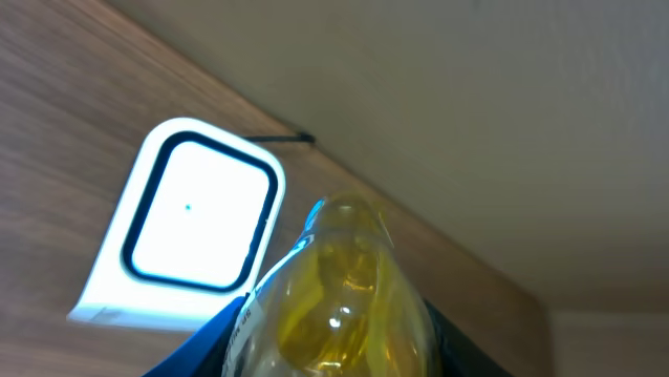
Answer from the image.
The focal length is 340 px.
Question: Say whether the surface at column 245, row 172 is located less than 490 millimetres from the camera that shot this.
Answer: yes

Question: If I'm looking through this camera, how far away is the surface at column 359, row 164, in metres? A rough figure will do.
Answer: about 0.39 metres

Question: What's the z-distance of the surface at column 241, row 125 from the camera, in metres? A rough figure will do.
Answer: about 0.32 metres

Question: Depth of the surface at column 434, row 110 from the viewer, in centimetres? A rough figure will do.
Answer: about 29 centimetres

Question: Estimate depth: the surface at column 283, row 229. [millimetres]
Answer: about 322 millimetres

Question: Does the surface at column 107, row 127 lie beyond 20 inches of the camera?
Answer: no

